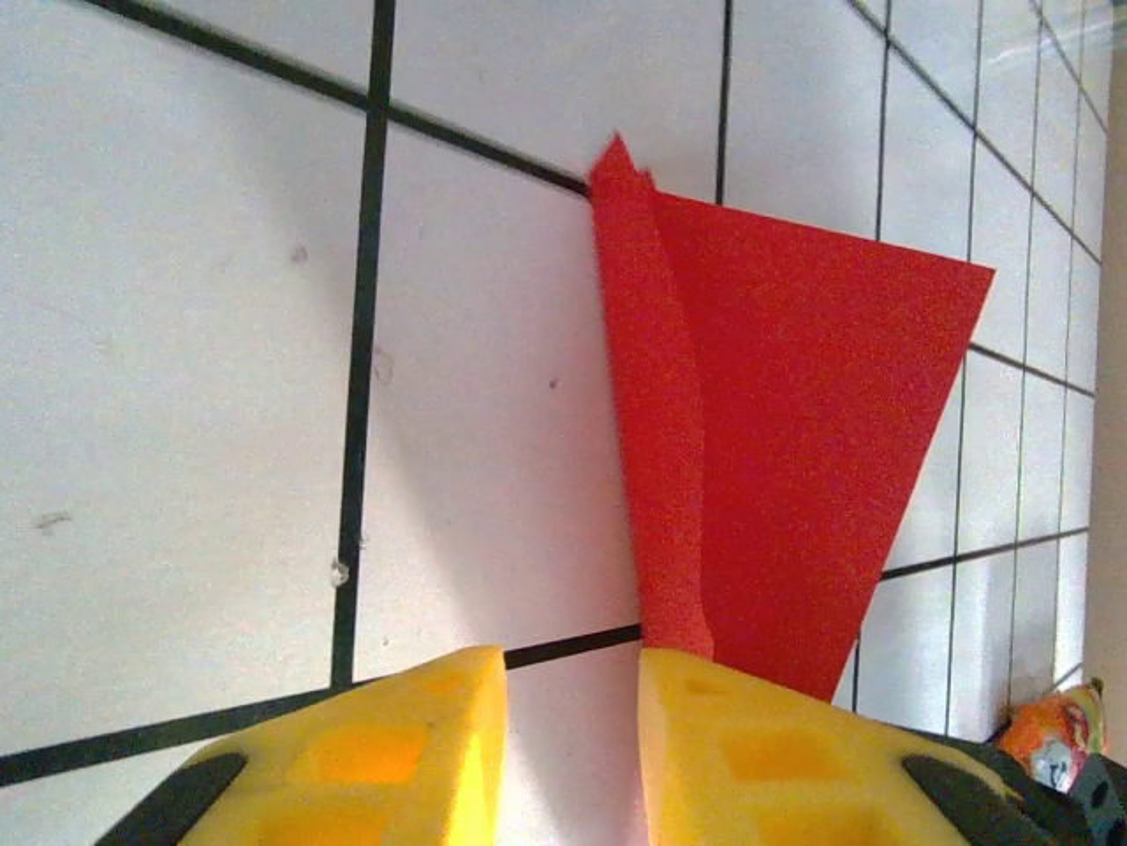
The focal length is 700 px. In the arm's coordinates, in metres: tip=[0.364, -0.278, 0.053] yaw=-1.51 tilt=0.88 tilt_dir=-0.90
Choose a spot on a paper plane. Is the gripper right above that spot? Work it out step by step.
Paper plane: at (793, 443)
Where the gripper would land: (401, 618)
Gap right in the image ≈ 0.100 m
Gap up in the image ≈ 0.030 m
Image right, in the arm's axes = (cos(yaw), sin(yaw)) = (cos(-1.51), sin(-1.51)) = (0.061, -0.998)
Image up, in the arm's axes = (-sin(yaw), cos(yaw)) = (0.998, 0.061)
Move = gap right × image right + gap up × image up = 0.100 × (0.061, -0.998) + 0.030 × (0.998, 0.061) = (0.036, -0.098) m
New position = tip + move = (0.364, -0.278) + (0.036, -0.098) = (0.400, -0.376) m
Length of the move = √(0.036² + (-0.098)²) = 0.104 m
Lined up (within 0.02 m)? 0.104 ≥ 0.02, so no
